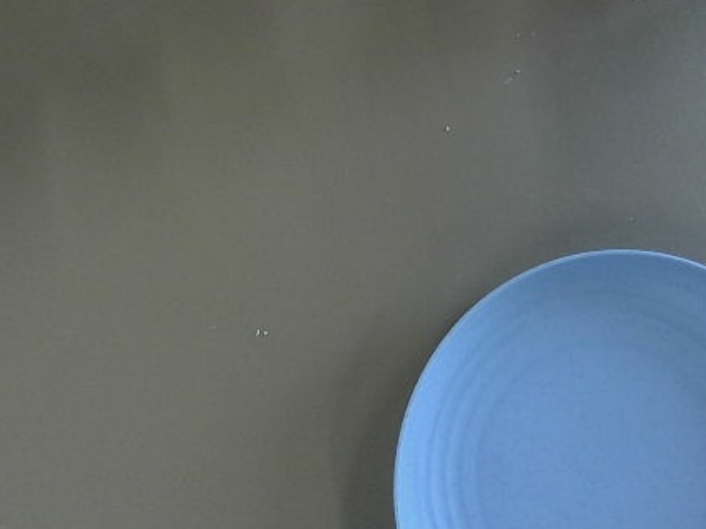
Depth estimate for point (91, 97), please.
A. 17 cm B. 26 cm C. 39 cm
C

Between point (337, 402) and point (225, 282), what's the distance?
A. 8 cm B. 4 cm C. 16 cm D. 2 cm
A

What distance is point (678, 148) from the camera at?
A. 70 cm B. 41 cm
B

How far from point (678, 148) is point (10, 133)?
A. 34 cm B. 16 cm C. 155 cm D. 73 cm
A

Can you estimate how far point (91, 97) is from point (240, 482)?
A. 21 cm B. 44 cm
A

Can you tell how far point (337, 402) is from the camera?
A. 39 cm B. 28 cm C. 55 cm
A

